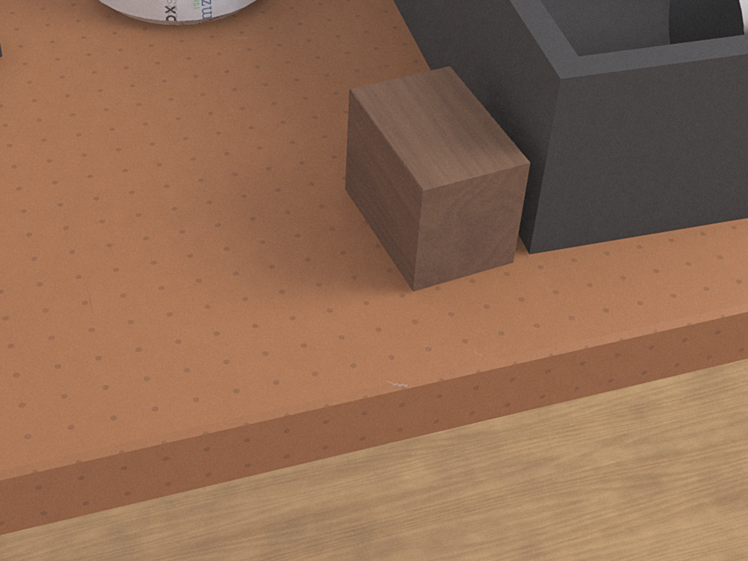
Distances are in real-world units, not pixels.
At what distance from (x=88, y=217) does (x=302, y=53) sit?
0.128 m

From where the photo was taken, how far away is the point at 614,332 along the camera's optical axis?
43.3 centimetres

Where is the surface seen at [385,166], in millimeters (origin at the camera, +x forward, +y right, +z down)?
(435, 4, -38)

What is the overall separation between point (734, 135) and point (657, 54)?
48 mm

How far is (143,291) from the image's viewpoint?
0.436m

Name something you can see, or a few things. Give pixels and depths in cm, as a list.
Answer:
- block (434, 177): 41.5 cm

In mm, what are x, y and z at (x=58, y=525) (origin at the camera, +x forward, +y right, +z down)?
(1473, -357, 277)

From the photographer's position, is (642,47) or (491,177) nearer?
(491,177)

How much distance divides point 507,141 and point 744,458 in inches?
49.51

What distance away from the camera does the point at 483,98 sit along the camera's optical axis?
479 mm

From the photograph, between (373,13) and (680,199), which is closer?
(680,199)

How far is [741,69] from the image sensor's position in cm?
42.5

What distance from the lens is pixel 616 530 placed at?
150.5 centimetres

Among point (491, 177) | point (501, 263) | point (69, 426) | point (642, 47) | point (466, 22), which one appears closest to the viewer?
point (69, 426)

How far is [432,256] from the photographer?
43.4 cm

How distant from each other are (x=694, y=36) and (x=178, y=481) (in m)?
0.264

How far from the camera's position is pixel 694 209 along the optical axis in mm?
466

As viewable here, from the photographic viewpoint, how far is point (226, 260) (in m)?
0.449
